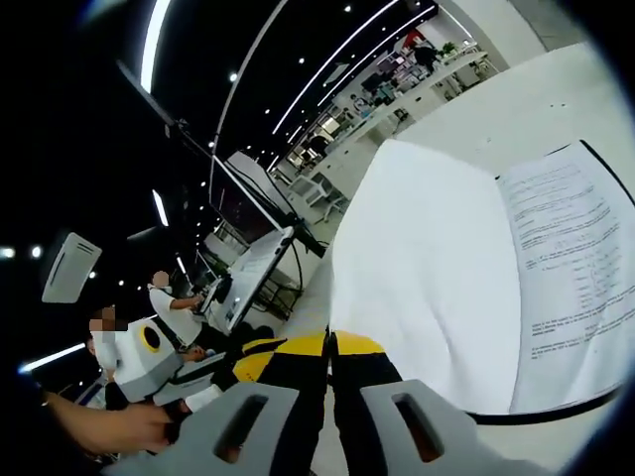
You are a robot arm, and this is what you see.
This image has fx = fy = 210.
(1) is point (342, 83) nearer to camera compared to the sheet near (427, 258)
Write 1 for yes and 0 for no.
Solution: 0
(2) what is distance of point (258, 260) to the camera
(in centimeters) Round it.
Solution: It's about 51 cm away.
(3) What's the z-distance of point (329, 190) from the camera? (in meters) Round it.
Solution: It's about 3.18 m away.
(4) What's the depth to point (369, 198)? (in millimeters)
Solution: Roughly 613 mm from the viewpoint.
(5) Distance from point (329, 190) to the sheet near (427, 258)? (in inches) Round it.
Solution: Straight line: 119 in.
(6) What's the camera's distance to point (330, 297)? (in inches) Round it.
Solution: About 16 in.
